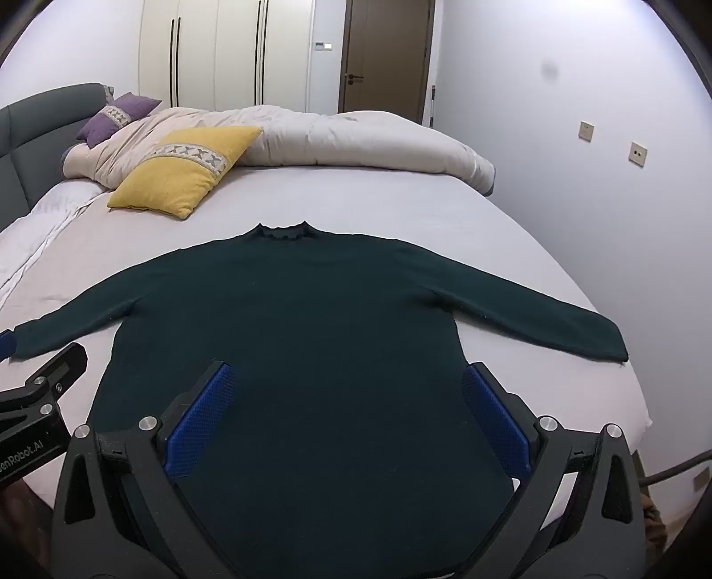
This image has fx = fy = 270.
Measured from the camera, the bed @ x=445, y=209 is 710 millimetres away.
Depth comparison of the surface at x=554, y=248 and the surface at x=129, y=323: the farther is the surface at x=554, y=248.
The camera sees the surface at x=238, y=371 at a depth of 291 millimetres.
